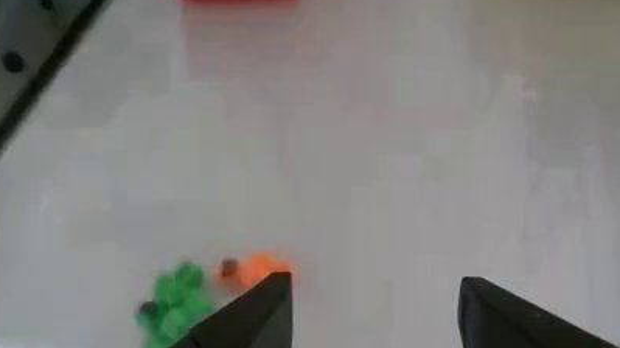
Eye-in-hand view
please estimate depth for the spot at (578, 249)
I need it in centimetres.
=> 20.8 centimetres.
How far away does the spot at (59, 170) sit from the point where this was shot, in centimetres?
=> 28.9 centimetres.
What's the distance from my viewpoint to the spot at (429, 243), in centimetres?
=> 22.2 centimetres.
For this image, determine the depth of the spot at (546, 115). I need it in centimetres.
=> 25.8 centimetres.
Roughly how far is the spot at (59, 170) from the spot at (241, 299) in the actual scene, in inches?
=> 9.4 inches.
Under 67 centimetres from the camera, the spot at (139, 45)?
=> Yes.
